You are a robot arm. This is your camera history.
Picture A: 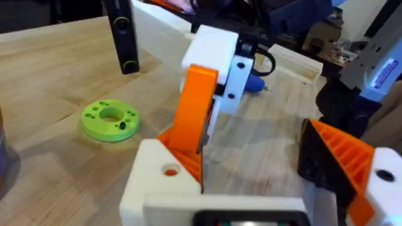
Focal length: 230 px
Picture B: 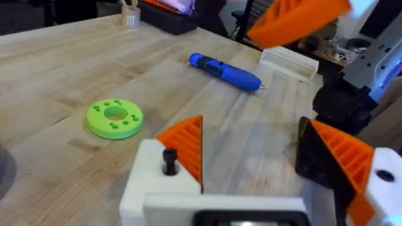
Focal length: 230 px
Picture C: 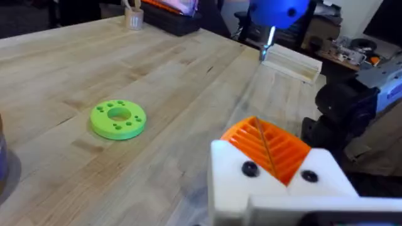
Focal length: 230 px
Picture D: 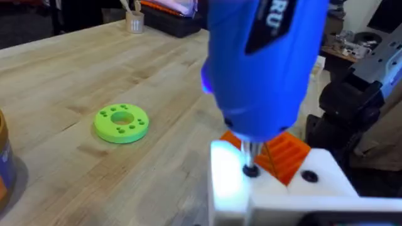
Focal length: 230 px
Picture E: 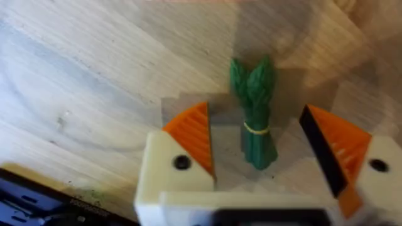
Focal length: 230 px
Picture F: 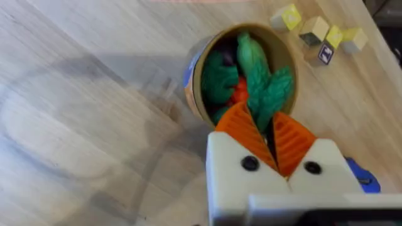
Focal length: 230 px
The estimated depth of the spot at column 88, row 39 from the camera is 0.303 metres.
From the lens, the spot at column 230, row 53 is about 0.311 metres away.
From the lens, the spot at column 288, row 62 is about 0.309 metres away.
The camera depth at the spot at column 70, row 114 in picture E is 0.203 metres.
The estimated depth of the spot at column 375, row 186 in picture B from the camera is 0.085 metres.
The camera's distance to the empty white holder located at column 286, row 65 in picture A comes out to 0.782 metres.
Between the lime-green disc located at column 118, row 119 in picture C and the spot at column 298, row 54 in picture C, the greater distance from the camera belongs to the spot at column 298, row 54 in picture C.
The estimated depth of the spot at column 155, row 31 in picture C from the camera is 0.801 metres.
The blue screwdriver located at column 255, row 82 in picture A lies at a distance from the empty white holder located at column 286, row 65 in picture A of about 0.267 metres.
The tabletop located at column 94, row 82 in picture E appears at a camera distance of 0.191 metres.
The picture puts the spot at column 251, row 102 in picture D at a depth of 0.097 metres.
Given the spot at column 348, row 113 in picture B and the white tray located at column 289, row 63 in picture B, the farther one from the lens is the white tray located at column 289, row 63 in picture B.
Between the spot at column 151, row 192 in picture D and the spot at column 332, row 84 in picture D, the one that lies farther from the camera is the spot at column 332, row 84 in picture D.
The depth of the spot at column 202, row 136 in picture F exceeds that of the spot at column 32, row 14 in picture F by 0.091 metres.
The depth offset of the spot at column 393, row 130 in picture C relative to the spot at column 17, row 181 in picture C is 0.888 metres.
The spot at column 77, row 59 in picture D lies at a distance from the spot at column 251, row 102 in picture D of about 0.577 metres.
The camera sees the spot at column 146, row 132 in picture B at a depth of 0.394 metres.
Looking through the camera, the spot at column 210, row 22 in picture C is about 1.702 metres away.
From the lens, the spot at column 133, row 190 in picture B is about 0.110 metres away.
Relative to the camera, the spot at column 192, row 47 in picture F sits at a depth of 0.357 metres.
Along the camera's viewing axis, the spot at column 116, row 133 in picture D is 0.360 metres out.
